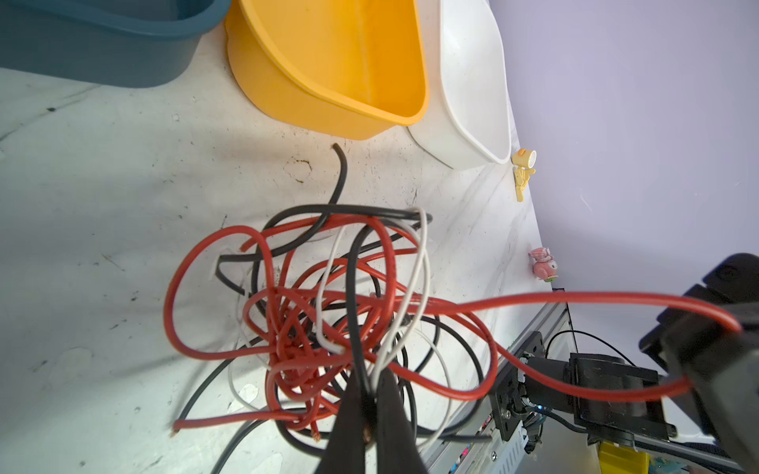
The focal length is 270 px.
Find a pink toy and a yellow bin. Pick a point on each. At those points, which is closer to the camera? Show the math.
Pink toy: pixel (544, 269), depth ≈ 50.3 cm
Yellow bin: pixel (328, 60), depth ≈ 25.3 cm
Depths: 25.3 < 50.3
Answer: yellow bin
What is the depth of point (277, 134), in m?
0.21
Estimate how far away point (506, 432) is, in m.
0.36
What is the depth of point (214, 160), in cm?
17.7
